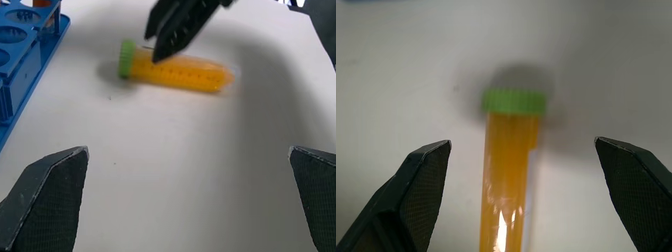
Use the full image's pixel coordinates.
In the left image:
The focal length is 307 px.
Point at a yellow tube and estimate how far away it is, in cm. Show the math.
Pixel: (179, 72)
Opposite edges: (119, 57), (228, 85)
Apparent span = sqrt((228 - 119)^2 + (85 - 57)^2) = 113 px
Real span ≈ 10.5 cm
Distance = focal length * real span / apparent span = 307 * 10.5 / 113 = 28.5 cm
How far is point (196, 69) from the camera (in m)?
0.28
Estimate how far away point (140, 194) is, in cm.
19.3
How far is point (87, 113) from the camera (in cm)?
24.3
